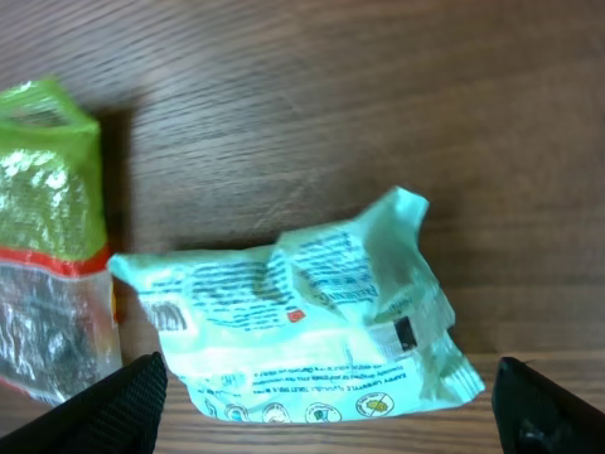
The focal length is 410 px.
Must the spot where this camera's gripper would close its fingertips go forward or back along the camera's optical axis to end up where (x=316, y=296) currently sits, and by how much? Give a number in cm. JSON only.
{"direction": "forward", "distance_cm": 3.6}

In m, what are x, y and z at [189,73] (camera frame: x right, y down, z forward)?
(-0.043, -0.059, 0.159)

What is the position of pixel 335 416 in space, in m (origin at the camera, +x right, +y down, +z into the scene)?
(0.012, 0.070, 0.149)

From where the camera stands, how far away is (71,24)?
0.567 ft

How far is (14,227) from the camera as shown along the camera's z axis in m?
0.188

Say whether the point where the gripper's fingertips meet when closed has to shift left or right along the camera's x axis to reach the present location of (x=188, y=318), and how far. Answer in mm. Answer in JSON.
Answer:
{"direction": "left", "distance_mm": 48}

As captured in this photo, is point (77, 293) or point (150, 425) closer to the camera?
point (150, 425)

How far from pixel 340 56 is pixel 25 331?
0.194m

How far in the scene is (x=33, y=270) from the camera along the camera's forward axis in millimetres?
193

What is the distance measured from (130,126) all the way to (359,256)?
117 millimetres

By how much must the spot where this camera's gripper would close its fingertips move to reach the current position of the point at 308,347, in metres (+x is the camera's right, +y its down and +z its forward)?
(-0.004, 0.006, 0.045)

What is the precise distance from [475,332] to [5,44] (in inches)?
9.18

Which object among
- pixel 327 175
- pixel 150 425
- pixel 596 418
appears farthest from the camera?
pixel 327 175

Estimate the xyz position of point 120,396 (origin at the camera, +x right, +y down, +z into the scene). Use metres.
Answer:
(-0.033, 0.031, 0.077)

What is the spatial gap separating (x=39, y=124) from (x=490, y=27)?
170 millimetres

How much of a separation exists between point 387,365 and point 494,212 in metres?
0.062

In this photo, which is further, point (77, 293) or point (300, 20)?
point (77, 293)

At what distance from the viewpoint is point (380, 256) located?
0.122 meters

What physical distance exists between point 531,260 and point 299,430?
129 millimetres

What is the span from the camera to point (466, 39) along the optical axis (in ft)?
0.396

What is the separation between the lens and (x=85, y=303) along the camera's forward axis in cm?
19.3

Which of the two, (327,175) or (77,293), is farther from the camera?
(77,293)

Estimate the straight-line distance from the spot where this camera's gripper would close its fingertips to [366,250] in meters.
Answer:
0.040

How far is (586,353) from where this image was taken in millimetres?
133

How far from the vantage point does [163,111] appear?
0.552 feet

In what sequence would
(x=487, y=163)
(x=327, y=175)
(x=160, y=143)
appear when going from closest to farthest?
(x=487, y=163)
(x=327, y=175)
(x=160, y=143)

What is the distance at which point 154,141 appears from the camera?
0.571ft
